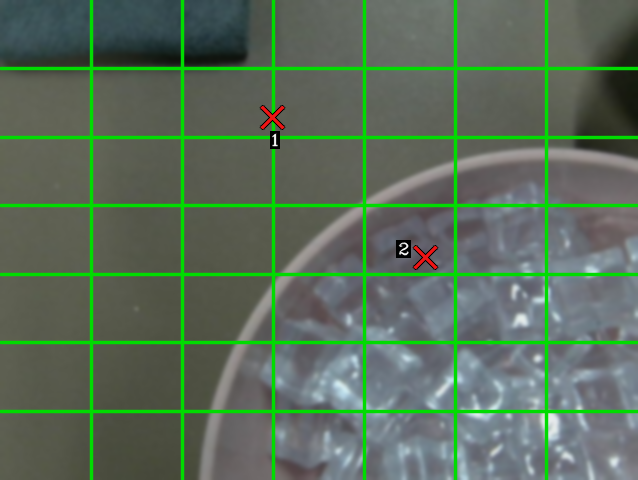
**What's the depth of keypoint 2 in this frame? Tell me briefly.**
It's 19.2 cm away.

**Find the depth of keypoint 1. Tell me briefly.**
Roughly 25.3 cm from the viewpoint.

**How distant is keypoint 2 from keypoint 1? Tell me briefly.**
Best guess: 10.8 cm.

